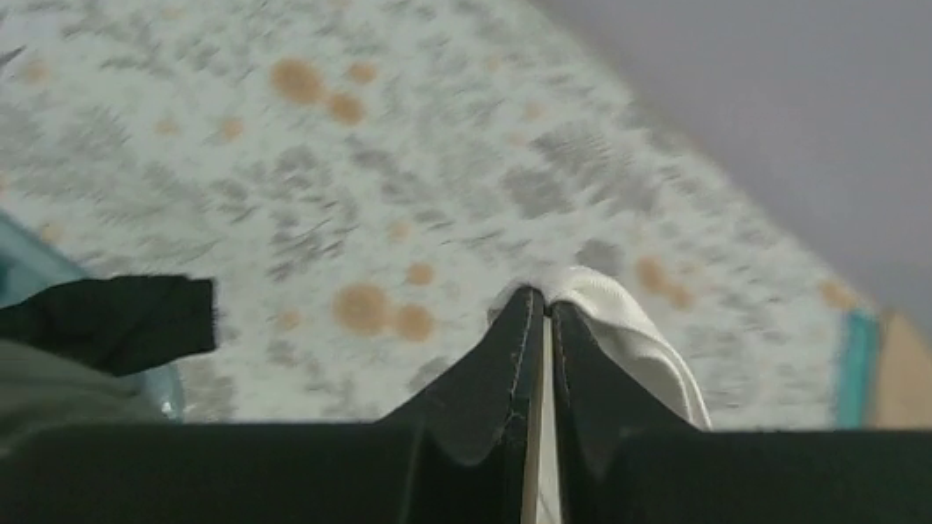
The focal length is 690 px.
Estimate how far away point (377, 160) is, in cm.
53.6
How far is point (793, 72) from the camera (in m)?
0.690
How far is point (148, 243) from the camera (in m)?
0.426
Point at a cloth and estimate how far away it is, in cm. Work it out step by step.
Pixel: (131, 324)
Edges: (106, 280), (109, 374)
Size in the image = √((109 − 106)² + (374 − 280)²) = 94 px
Physical size ≈ 4.4 cm
Depth = focal length × physical size ÷ size in the image = 690 × 4.4 ÷ 94 = 32.3 cm
